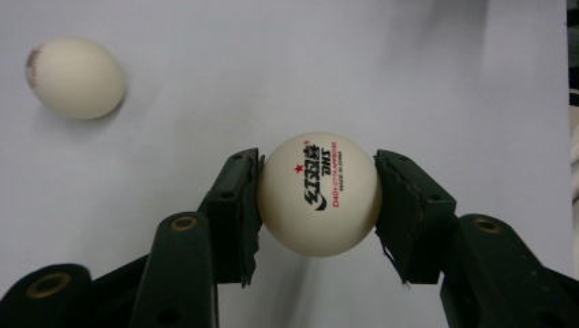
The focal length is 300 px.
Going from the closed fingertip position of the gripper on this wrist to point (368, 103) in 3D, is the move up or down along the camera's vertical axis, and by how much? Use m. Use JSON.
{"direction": "up", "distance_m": 0.044}

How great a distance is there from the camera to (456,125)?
0.582 feet

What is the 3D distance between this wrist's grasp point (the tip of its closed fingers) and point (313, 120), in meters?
0.067

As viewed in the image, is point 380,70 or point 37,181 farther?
point 380,70

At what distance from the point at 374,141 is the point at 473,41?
105 millimetres

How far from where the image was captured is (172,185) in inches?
6.10

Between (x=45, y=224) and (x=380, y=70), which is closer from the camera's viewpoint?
(x=45, y=224)

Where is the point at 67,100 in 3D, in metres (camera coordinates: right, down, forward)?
(-0.103, -0.030, 0.137)

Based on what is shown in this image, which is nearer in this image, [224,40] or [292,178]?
[292,178]

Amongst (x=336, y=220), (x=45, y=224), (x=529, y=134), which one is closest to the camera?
(x=336, y=220)

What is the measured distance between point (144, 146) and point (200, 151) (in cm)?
3.0

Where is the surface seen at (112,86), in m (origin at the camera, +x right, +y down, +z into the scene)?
(-0.088, -0.039, 0.146)

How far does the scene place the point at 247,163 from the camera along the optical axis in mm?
86

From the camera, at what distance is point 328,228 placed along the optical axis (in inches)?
2.85

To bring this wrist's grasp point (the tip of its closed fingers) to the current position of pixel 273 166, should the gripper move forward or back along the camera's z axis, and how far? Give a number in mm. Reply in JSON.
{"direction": "back", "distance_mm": 34}

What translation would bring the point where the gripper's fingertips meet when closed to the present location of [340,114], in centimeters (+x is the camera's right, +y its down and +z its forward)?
(2.1, -3.7, 6.1)

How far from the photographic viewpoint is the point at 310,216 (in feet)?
0.236

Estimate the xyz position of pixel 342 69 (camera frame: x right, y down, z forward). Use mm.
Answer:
(33, -59, 185)

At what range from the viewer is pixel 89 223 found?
14.6cm

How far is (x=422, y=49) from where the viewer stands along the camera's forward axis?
0.193 m

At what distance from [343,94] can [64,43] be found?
0.472ft

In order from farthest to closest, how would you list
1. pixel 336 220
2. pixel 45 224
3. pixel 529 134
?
pixel 529 134, pixel 45 224, pixel 336 220

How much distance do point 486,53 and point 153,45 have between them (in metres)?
0.215

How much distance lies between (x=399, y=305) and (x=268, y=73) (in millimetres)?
146

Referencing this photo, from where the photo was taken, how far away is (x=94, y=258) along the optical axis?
0.463ft

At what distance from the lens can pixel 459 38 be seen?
197 millimetres

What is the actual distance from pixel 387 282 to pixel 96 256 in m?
0.143
